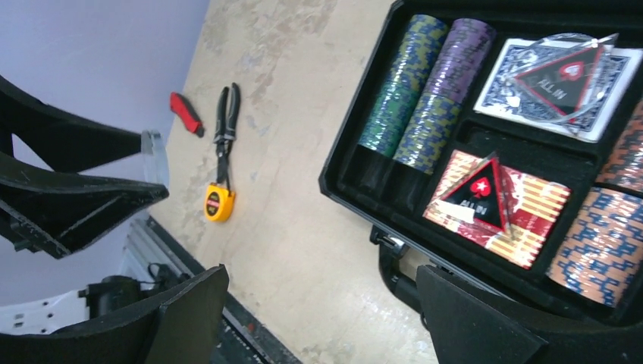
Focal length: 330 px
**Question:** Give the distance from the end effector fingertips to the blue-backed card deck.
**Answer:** It's 22 centimetres.

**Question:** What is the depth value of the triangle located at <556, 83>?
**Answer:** About 24 centimetres.

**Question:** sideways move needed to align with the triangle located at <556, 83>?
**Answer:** Estimate: 17 centimetres right.

